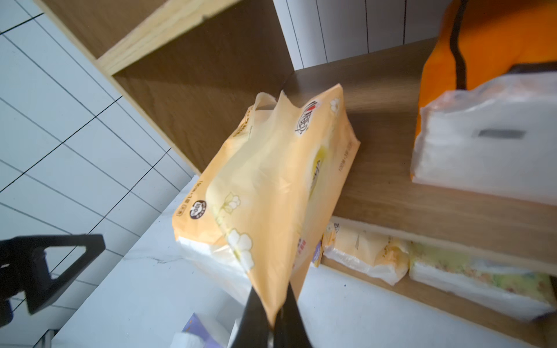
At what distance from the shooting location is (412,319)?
22.5 centimetres

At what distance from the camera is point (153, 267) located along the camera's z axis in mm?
455

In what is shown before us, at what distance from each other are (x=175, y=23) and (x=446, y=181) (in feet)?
0.592

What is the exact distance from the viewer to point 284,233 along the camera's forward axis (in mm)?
83

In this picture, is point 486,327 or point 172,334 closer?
point 486,327

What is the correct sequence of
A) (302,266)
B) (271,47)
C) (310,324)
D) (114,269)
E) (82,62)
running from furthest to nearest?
(114,269) > (82,62) > (271,47) > (310,324) > (302,266)

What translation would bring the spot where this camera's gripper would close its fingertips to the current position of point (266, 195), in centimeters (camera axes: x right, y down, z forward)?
(-0.4, -4.1, 0.0)

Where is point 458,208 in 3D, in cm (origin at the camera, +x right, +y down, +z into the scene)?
(12.2, 2.1, 12.7)

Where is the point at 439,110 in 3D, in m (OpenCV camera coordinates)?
(0.088, -0.031, 0.102)

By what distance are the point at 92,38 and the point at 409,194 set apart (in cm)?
25.4

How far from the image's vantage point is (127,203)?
1.789ft

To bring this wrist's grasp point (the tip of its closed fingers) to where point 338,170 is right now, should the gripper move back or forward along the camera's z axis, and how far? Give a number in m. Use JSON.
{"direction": "forward", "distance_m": 0.038}

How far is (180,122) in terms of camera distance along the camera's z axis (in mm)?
197

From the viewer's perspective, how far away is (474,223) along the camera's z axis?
11.9 centimetres

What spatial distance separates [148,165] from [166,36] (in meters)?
0.565

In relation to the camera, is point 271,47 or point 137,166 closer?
point 271,47

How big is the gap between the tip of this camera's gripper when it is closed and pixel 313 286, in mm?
230

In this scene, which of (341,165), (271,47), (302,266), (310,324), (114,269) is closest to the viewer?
(302,266)

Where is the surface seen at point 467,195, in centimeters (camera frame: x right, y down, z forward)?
(13.1, 1.4, 13.0)

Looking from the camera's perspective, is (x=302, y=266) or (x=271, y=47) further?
(x=271, y=47)

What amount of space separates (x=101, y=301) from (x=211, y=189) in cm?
57.7

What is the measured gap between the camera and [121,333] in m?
0.378

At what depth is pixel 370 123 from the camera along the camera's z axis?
0.686 ft

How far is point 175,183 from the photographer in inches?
24.88

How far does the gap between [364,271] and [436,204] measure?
0.444 ft

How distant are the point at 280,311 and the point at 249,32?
0.950 ft

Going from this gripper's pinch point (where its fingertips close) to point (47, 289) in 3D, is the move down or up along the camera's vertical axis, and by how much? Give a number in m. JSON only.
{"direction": "down", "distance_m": 0.033}
